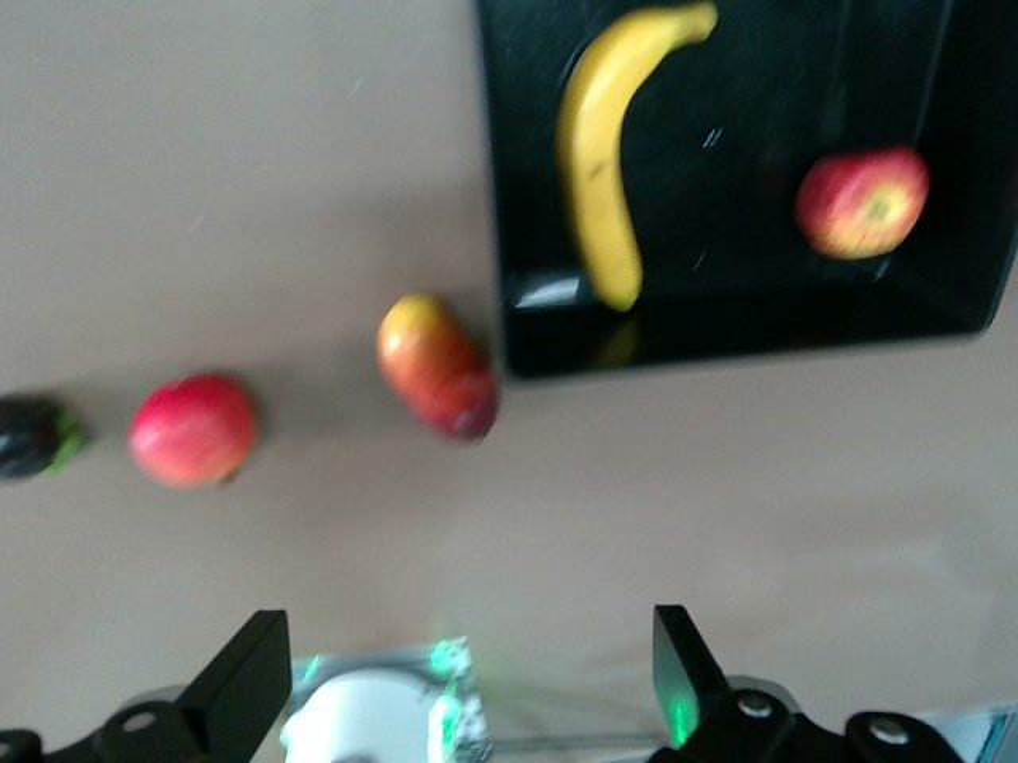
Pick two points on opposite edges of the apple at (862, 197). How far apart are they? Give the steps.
Physical size ≈ 6.8 cm
Edge pixels: (855, 152), (871, 256)
Apparent size = √((871 − 855)² + (256 − 152)²) = 105 px
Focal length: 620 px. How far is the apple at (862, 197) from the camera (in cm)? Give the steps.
Distance = focal length × physical size / apparent size = 620 × 6.8 / 105 = 40.2 cm
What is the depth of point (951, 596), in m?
0.68
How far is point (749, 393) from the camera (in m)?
0.53
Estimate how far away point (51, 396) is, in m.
0.47
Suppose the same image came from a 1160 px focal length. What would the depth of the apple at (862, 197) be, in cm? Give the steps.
Distance = focal length × physical size / apparent size = 1160 × 6.8 / 105 = 75.1 cm
